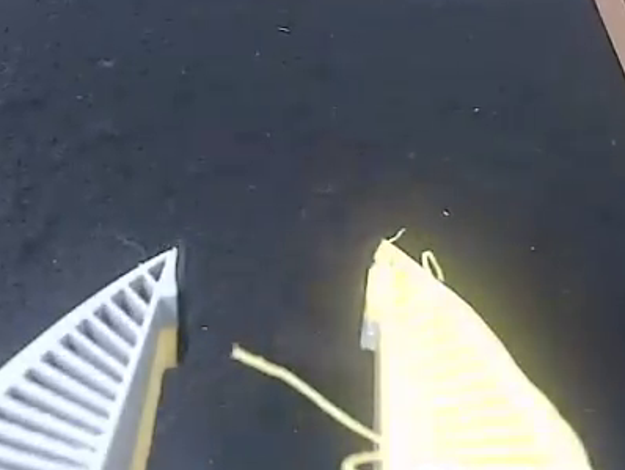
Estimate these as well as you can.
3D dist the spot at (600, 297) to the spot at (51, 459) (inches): 7.1
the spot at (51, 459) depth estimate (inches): 3.4
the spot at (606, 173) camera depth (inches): 9.8
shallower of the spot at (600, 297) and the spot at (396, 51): spot at (600, 297)
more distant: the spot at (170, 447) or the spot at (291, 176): spot at (291, 176)
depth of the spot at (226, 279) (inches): 8.5
